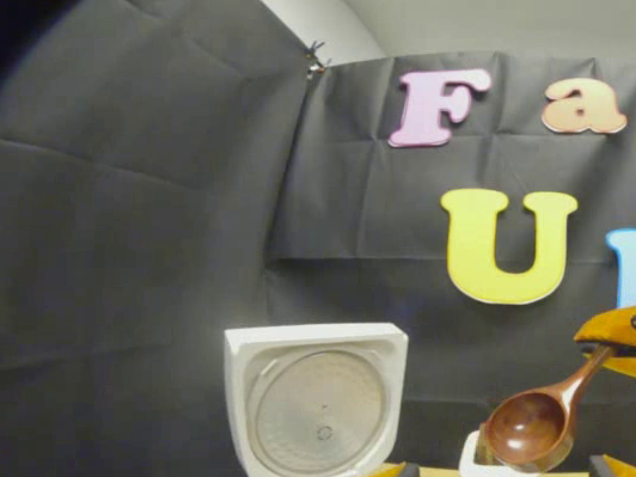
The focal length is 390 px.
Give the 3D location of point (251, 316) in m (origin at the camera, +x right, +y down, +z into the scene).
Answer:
(-0.193, 0.226, 1.034)

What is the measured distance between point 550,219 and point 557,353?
39.5cm

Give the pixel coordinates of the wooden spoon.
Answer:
[536,422]

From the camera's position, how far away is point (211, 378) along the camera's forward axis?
87.8 cm

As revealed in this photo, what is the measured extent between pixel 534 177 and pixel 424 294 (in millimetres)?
466

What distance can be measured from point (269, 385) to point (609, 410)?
82.2cm

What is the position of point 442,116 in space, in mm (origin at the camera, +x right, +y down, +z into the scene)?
(339, -430, 1075)

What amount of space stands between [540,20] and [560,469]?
8.665 feet

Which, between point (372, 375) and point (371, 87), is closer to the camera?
point (372, 375)

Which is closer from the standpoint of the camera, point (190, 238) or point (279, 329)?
point (279, 329)

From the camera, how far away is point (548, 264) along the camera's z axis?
2.640 ft

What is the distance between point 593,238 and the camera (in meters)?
0.770

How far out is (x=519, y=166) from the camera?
91.7 centimetres

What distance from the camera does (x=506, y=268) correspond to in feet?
2.824

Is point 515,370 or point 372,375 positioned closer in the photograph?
point 372,375

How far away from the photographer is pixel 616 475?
75 millimetres

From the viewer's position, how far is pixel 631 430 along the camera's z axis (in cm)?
57.3

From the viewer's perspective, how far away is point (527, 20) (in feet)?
5.983
